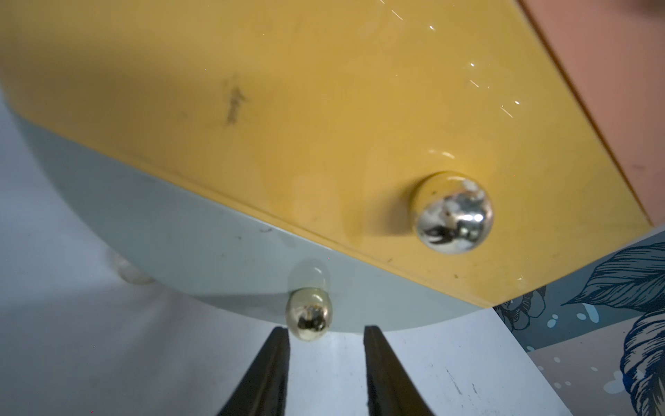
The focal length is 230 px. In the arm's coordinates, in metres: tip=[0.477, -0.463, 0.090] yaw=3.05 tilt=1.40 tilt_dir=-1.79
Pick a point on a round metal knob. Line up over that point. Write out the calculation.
Round metal knob: pixel (458, 192)
Where the gripper would land: (328, 334)
Error right in the image ≈ -0.008 m (measured in the arm's xy plane; from this camera angle, the point appears right of the landing spot)
Error up in the image ≈ 0.007 m
Image right, in the arm's axes = (cos(yaw), sin(yaw)) = (cos(3.05), sin(3.05)) = (-0.996, 0.091)
Image up, in the arm's axes = (-sin(yaw), cos(yaw)) = (-0.091, -0.996)
Move = error right * image right + error up * image up = -0.008 * (-0.996, 0.091) + 0.007 * (-0.091, -0.996) = (0.007, -0.008) m
New position = tip + move = (0.477, -0.463) + (0.007, -0.008) = (0.484, -0.471) m
Distance to move = sqrt(0.007^2 + (-0.008)^2) = 0.011 m
Already lined up (within 0.02 m)? 0.011 < 0.02, so yes
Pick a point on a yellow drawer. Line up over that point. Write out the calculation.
Yellow drawer: pixel (294, 107)
Where the gripper would land: (328, 334)
Error right in the image ≈ -0.052 m
Error up in the image ≈ 0.013 m
Image right, in the arm's axes = (cos(yaw), sin(yaw)) = (cos(3.05), sin(3.05)) = (-0.996, 0.091)
Image up, in the arm's axes = (-sin(yaw), cos(yaw)) = (-0.091, -0.996)
Move = error right * image right + error up * image up = -0.052 * (-0.996, 0.091) + 0.013 * (-0.091, -0.996) = (0.051, -0.018) m
New position = tip + move = (0.477, -0.463) + (0.051, -0.018) = (0.528, -0.481) m
Distance to move = sqrt(0.051^2 + (-0.018)^2) = 0.054 m
Already lined up (within 0.02 m)? 0.054 >= 0.02, so no
